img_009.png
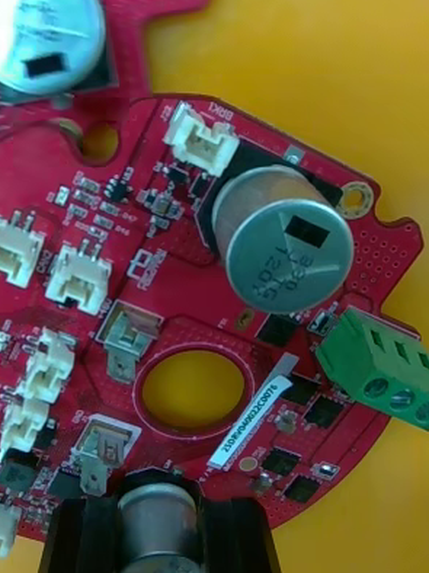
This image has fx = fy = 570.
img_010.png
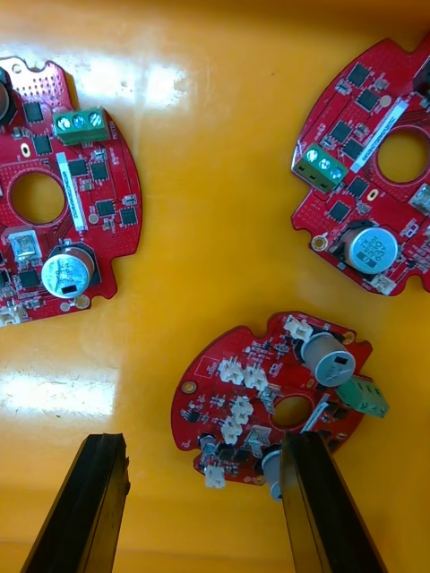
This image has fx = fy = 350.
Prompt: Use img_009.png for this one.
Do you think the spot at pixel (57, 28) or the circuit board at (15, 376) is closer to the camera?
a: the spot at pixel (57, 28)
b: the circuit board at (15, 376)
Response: a

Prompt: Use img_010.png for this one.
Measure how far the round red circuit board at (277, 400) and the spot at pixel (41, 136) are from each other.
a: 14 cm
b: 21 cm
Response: a

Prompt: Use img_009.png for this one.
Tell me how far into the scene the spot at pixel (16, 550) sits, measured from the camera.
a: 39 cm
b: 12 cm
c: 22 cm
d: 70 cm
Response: b

